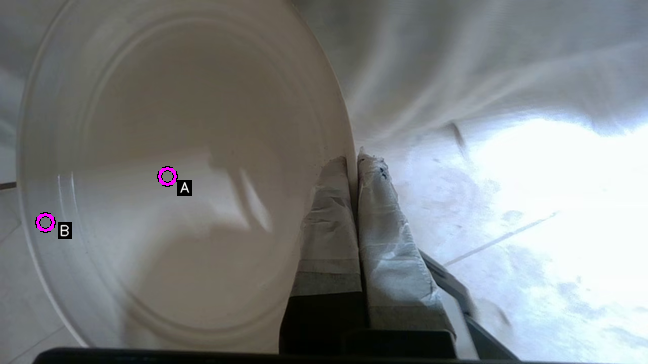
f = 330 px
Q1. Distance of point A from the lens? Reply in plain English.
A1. The camera is separated from point A by 19.2 cm.

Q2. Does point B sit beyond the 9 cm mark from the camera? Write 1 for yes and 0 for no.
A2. 1

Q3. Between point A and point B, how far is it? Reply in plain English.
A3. Between point B and point A, the distance is 6.8 cm.

